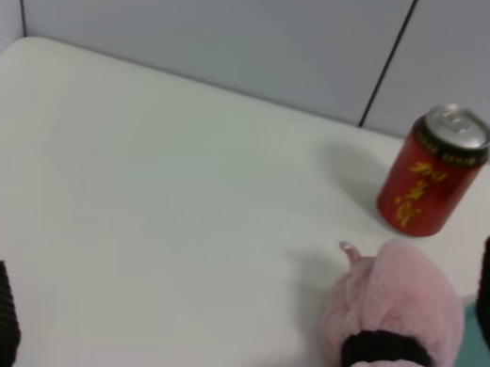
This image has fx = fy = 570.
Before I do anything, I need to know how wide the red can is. 2.4 in
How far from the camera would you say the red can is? 18.6 in
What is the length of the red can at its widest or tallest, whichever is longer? 4.8 in
